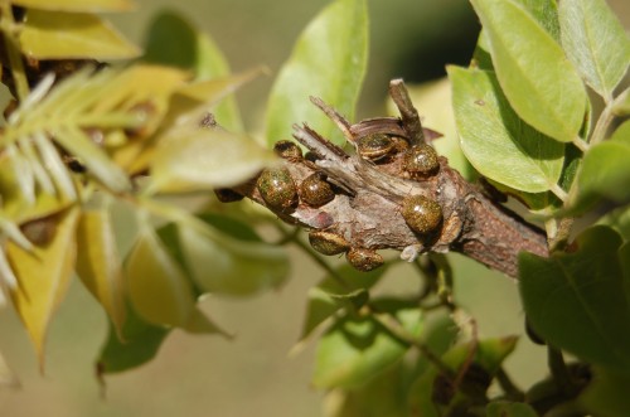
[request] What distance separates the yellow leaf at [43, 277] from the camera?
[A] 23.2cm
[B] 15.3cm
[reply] B
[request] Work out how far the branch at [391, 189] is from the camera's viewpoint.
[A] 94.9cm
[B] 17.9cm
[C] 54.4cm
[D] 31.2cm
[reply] B
